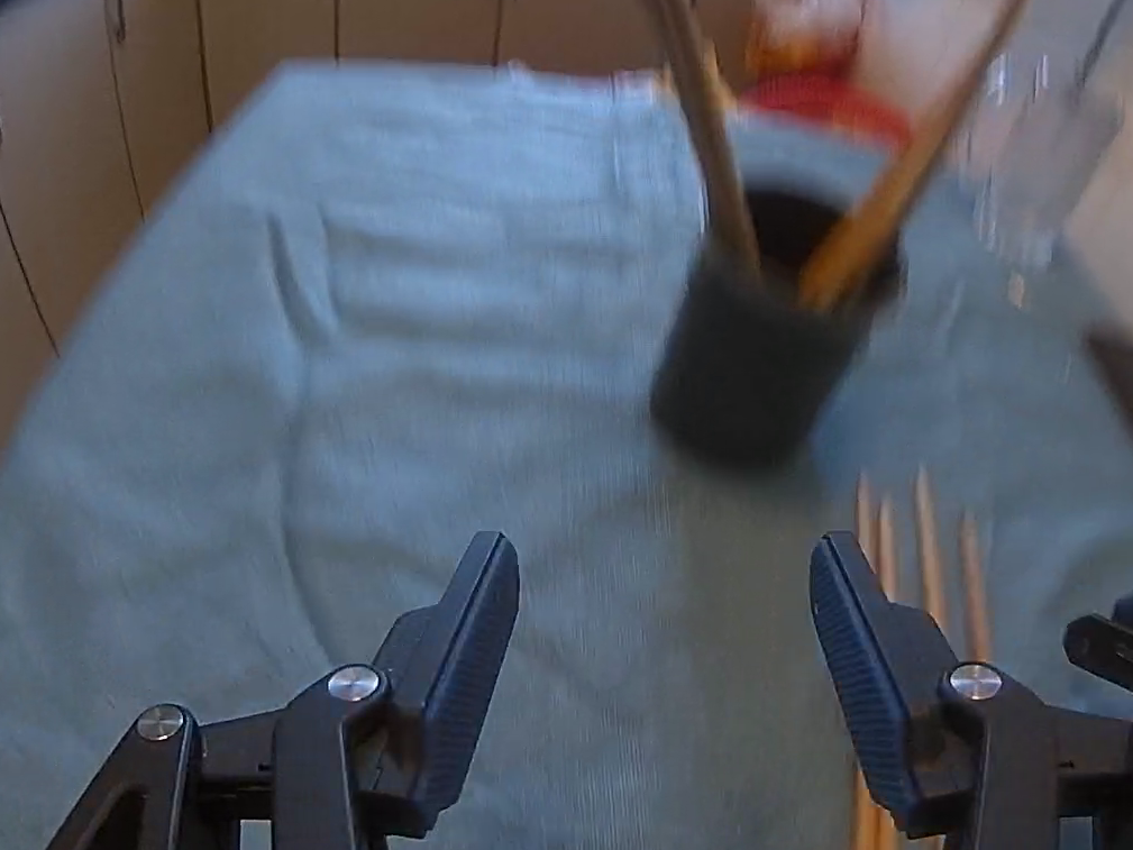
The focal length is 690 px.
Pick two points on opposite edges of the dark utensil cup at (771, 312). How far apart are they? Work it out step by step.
Real size ≈ 11.7 cm
Endpoints: (687, 448), (837, 208)
Apparent size = sqrt((837 - 687)^2 + (448 - 208)^2) = 283 px
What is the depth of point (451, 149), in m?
0.427
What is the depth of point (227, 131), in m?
0.392
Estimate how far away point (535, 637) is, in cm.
21.9
